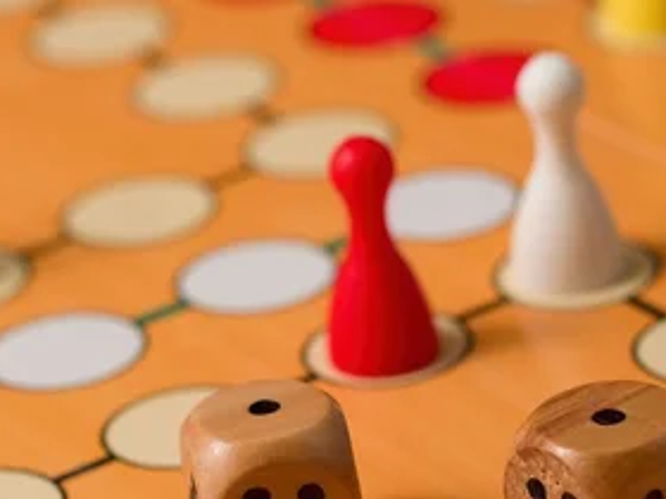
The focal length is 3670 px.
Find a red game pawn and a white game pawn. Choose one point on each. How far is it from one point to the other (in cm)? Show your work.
Red game pawn: pixel (374, 276), depth ≈ 35.8 cm
White game pawn: pixel (564, 205), depth ≈ 37.1 cm
Difference across the image ≈ 2.1 cm
Depth difference = 37.1 − 35.8 = 1.3 cm
Straight-line distance = √(difference across the image² + depth difference²) = √(2.1² + 1.3²) = 2.5 cm
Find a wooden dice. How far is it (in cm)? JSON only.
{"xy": [614, 490], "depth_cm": 31.1}
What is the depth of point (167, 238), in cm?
39.7
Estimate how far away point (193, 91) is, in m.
0.434
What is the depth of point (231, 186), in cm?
40.7
